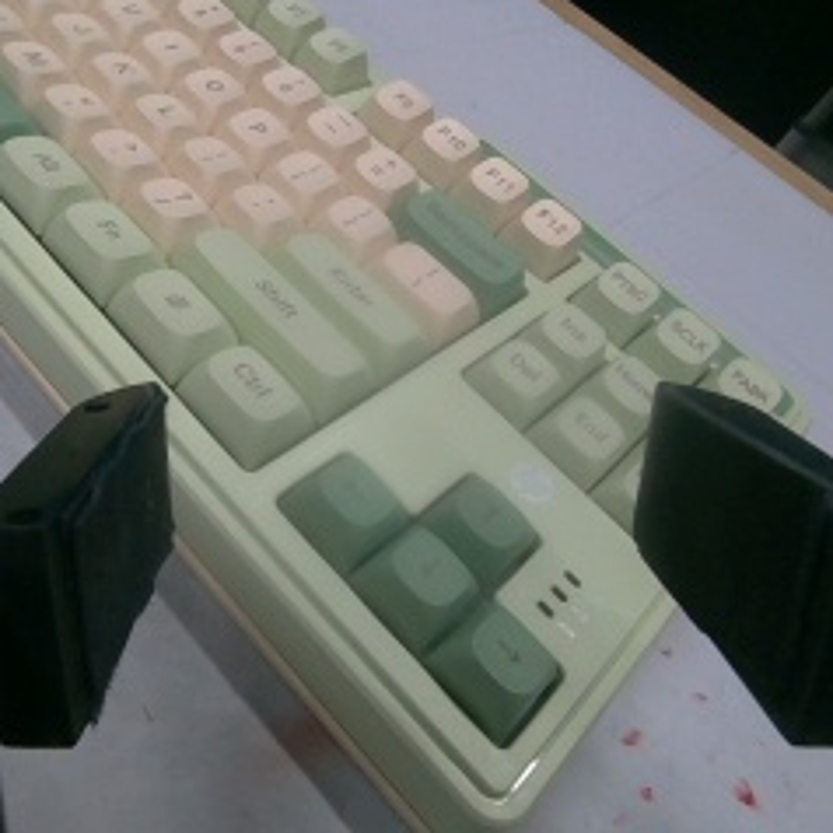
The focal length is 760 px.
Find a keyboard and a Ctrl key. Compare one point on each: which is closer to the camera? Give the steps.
Keyboard: at (215, 211), depth ≈ 17.8 cm
Ctrl key: at (236, 390), depth ≈ 14.4 cm
Depths: 14.4 < 17.8
Closer to the camera: Ctrl key
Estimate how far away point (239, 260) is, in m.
0.164
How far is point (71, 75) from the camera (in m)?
0.189
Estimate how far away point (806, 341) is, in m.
0.291
